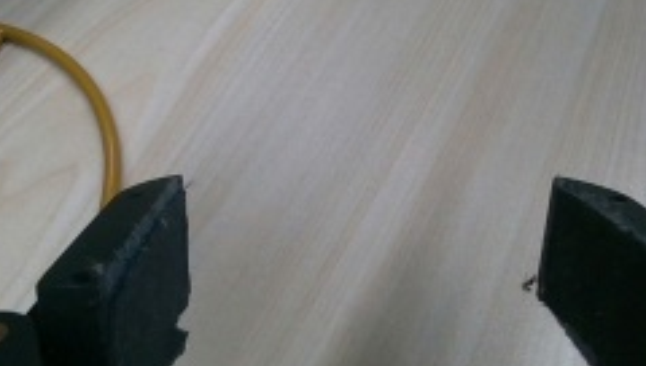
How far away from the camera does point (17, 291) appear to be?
16.4cm

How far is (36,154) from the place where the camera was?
0.186 meters

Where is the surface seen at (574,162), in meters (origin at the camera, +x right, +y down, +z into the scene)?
(0.079, -0.006, 0.184)

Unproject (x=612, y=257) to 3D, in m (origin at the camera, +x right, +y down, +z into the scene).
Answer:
(0.041, 0.010, 0.083)

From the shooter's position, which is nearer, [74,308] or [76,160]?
[74,308]

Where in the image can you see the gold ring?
(87,92)

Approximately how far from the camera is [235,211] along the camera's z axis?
176 mm

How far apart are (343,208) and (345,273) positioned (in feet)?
0.067

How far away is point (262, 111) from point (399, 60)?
52 mm

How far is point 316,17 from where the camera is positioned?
0.215 m

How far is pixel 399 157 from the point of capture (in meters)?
0.185

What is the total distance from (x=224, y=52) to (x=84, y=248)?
142mm

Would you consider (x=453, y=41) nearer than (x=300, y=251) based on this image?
No

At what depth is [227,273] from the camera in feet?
0.547

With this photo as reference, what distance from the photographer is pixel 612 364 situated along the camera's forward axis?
0.272 feet

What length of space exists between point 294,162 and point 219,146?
25 mm

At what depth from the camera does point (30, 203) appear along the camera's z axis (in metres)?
0.178

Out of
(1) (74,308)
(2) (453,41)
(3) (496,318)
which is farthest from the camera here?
(2) (453,41)
